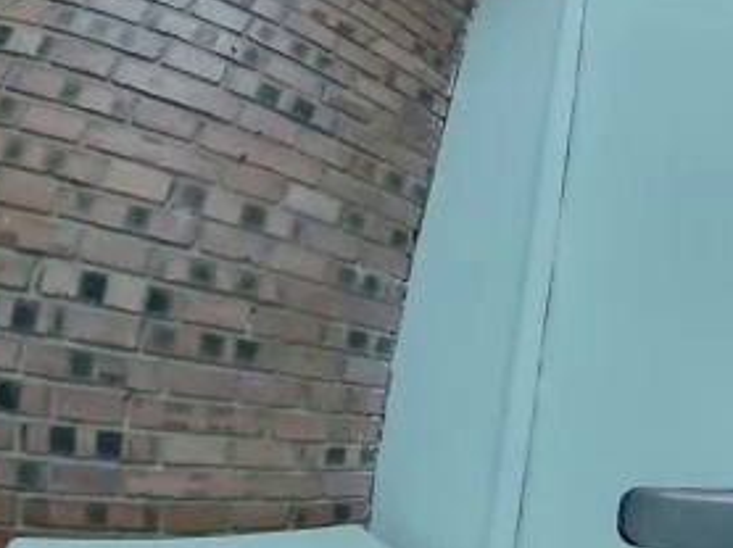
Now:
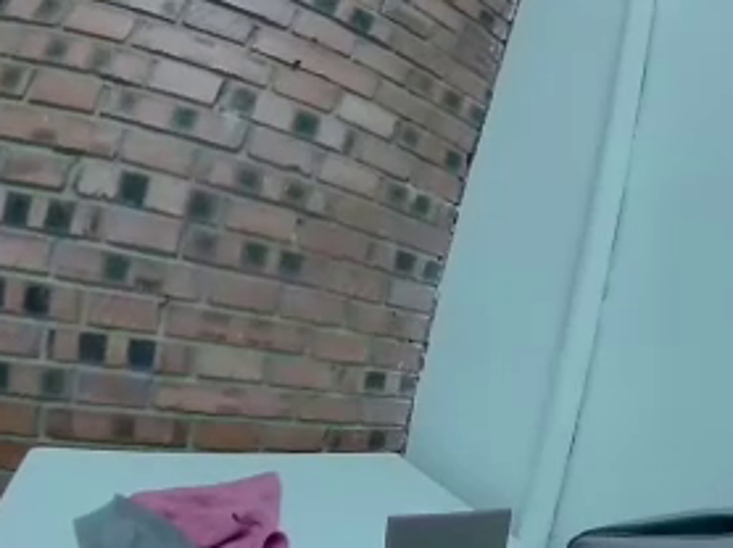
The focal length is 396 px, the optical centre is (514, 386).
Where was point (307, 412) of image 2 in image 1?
[271, 491]
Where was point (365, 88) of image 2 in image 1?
[309, 176]
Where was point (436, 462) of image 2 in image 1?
[397, 532]
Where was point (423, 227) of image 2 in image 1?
[373, 305]
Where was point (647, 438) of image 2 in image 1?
[587, 504]
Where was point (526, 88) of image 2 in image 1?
[463, 164]
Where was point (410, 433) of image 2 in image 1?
[373, 503]
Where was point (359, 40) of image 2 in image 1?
[302, 130]
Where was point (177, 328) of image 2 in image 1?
[142, 418]
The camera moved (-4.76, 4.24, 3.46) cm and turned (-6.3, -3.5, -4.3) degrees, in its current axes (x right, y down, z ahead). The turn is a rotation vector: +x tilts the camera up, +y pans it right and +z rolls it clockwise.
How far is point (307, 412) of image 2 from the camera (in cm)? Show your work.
In image 1: (271, 491)
Lens distortion: too large to triangulate
Depth ≈ 68.5 cm
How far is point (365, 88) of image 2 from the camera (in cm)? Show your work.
In image 1: (309, 176)
Lens distortion: too large to triangulate
Depth ≈ 60.4 cm
